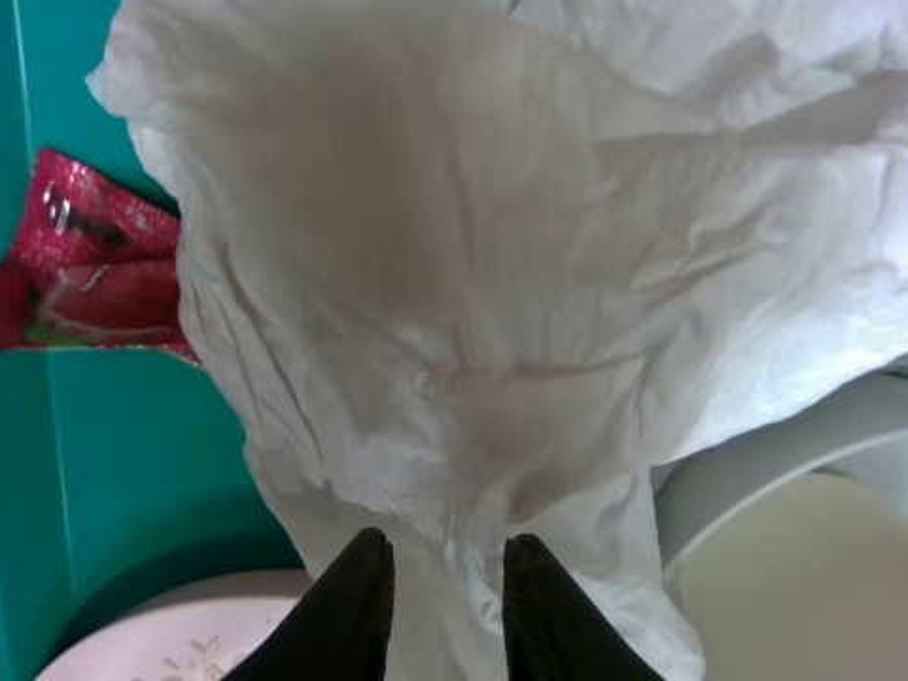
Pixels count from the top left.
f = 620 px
[request] alignment move for the white plate near (193, 632)? Tell me briefly.
[reply] Shift it 7.5 centimetres left and 8.4 centimetres down.
[request] How much further along its pointing direction must the tool tip go to reach the level of the tray near (118, 511)? Tell me briefly.
[reply] 6.1 centimetres.
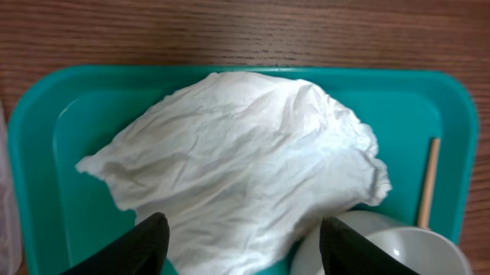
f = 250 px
[request] alignment move for the tray near (82, 103)? Tell me briefly.
[reply] Shift it 9.9 centimetres left and 2.5 centimetres up.
[request] How much further along its pointing direction must the tool tip go to reach the level of the tray near (82, 103)? Tell me briefly.
[reply] 7.4 centimetres.
